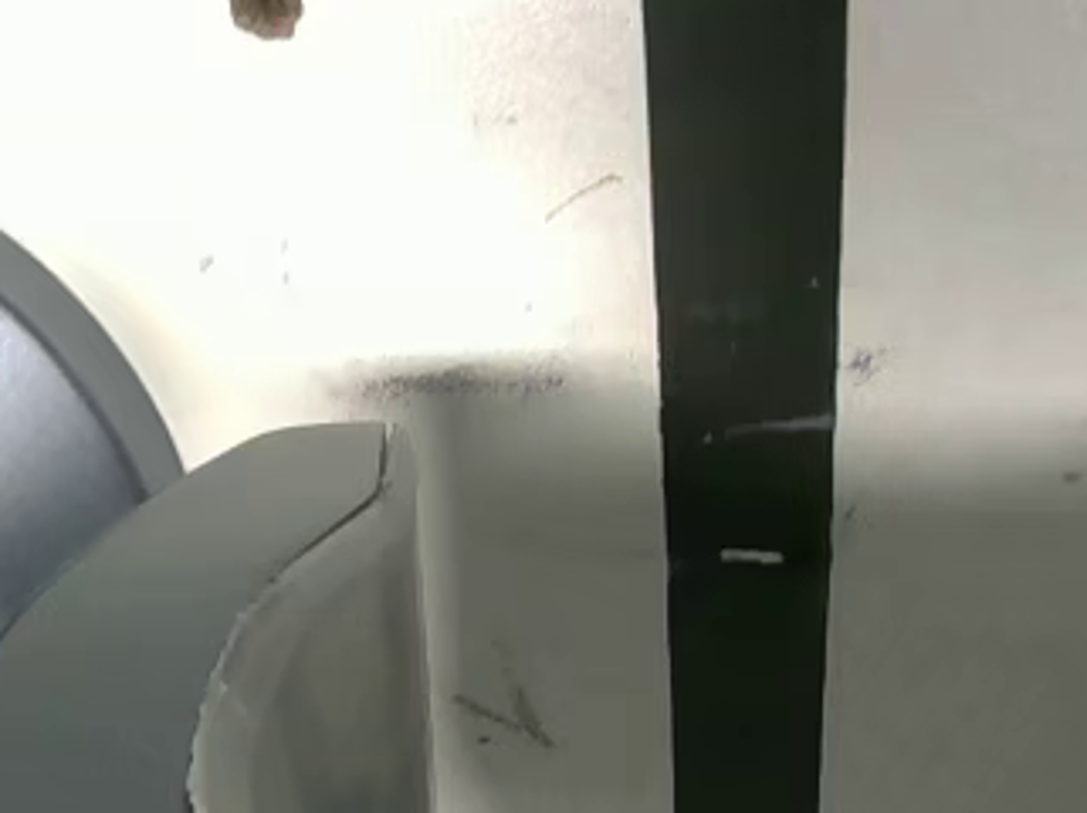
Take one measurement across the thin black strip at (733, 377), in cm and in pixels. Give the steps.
Physical span ≈ 1.9 cm
Edges: (662, 375), (834, 380)
Span in the image = sqrt((834 - 662)^2 + (380 - 375)^2) = 172 px
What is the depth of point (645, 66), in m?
0.137
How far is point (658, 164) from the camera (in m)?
0.142
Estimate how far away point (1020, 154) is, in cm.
13.3
